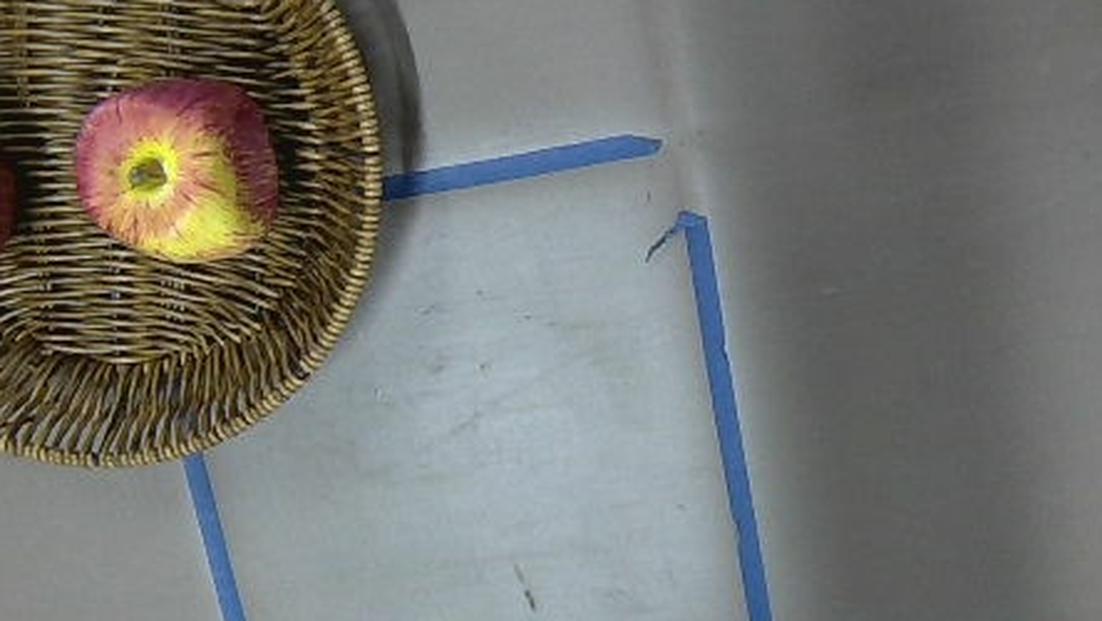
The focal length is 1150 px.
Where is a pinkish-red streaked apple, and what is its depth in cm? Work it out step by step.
Pixel: (177, 175)
Edge pixels: (176, 80), (176, 262)
Apparent span = 262 - 80 = 182 px
True span ≈ 6.9 cm
Depth = focal length × true span / apparent span = 1150 × 6.9 / 182 = 43.6 cm
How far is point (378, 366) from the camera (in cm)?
49.7
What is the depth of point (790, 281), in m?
0.482
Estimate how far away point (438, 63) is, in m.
0.470
